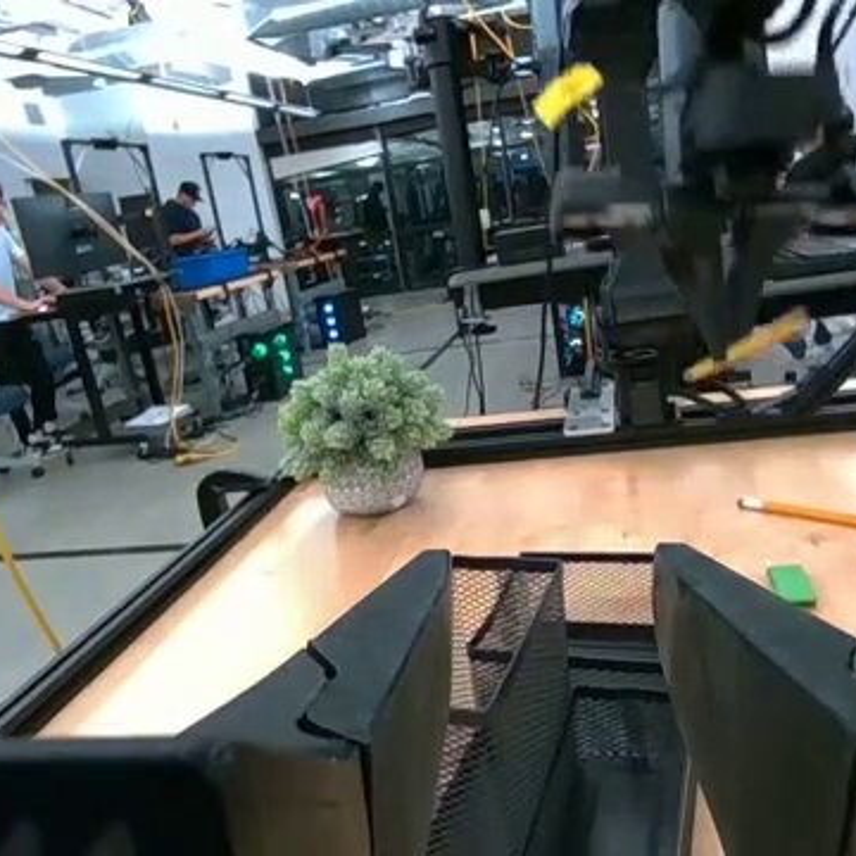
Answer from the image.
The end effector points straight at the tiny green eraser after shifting 18.2cm to the right and 18.6cm down.
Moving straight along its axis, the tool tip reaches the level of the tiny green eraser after 31.9cm.
